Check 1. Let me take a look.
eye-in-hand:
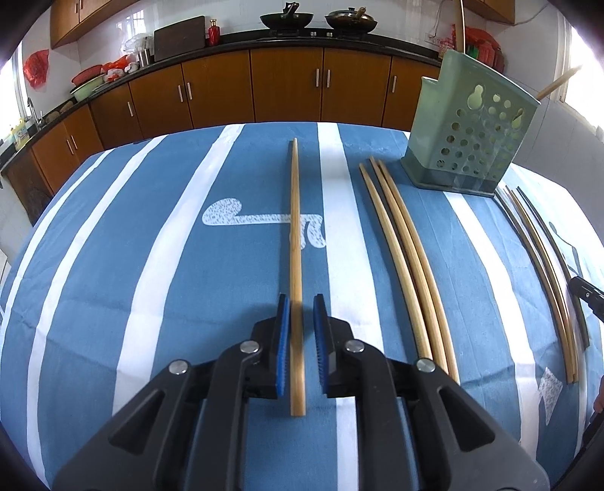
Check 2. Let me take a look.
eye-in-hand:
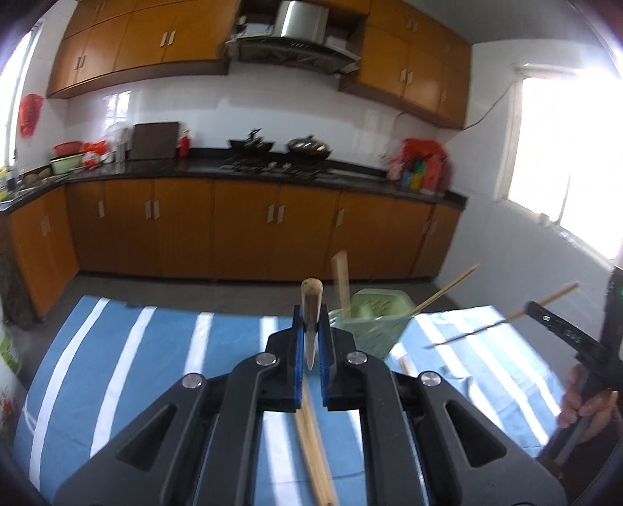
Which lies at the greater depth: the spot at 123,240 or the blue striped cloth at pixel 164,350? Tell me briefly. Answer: The spot at 123,240, by depth.
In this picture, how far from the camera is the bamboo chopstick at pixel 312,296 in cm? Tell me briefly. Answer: The depth is 10.3 centimetres.
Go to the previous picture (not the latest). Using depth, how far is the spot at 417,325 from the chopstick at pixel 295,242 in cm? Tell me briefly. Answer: Roughly 9.6 centimetres in a straight line.
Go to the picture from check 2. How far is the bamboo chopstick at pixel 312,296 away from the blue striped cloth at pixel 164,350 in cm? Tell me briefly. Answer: My estimate is 38.4 centimetres.
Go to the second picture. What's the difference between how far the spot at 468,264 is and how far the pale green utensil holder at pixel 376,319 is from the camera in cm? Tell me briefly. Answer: Close to 138.0 centimetres.
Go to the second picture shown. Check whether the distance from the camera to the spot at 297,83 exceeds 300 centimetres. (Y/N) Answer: N
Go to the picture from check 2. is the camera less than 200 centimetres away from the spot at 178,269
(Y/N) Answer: Y
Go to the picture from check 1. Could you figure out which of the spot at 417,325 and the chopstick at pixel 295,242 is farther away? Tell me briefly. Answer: The chopstick at pixel 295,242 is further.
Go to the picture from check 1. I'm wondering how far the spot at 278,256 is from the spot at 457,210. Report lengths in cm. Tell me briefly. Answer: I get 18.0 centimetres.
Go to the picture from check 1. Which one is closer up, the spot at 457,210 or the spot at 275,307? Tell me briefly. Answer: It's the spot at 275,307.
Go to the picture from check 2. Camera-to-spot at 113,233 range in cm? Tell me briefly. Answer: Approximately 115.9 centimetres.
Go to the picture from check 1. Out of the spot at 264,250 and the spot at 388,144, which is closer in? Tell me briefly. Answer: the spot at 264,250
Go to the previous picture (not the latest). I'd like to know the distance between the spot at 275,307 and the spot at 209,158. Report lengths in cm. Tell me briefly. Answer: 19.4 centimetres or so.
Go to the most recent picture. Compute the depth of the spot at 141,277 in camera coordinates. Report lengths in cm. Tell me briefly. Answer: Close to 141.1 centimetres.
